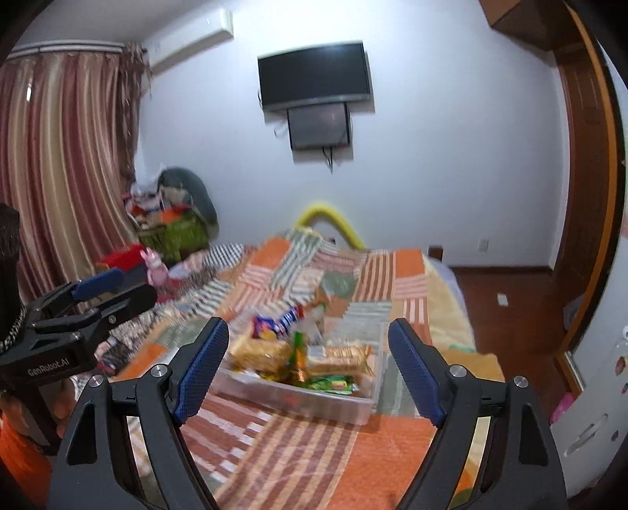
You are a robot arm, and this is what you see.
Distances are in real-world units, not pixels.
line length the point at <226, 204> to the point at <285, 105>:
0.91 m
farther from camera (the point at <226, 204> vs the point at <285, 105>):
the point at <226, 204>
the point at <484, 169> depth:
1.29 m
